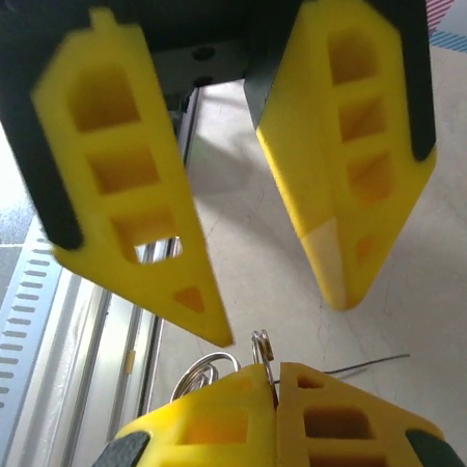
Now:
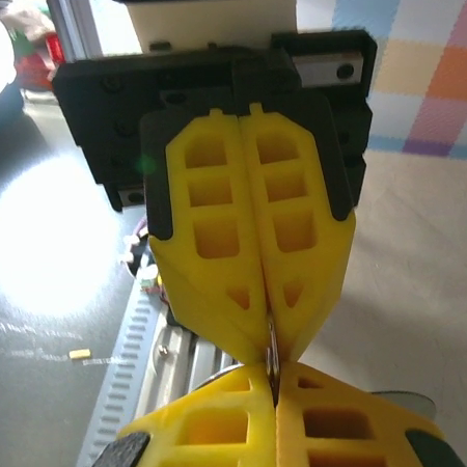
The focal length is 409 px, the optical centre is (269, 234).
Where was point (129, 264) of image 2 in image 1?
hidden
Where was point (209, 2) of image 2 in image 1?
out of view
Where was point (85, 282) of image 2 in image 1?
out of view
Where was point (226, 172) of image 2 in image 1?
moved
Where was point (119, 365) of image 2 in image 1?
[34, 251]
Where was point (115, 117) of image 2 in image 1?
moved
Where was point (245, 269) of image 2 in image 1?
moved
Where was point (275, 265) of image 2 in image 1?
moved
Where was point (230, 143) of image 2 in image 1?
moved
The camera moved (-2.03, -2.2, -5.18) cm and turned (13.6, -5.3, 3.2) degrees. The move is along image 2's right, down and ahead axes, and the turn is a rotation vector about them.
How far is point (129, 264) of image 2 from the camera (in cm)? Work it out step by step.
Match in image 1: hidden, so can't triangulate
Depth ~ 51.0 cm
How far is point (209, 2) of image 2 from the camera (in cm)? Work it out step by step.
Match in image 1: out of view, so can't triangulate
Depth ~ 11.7 cm
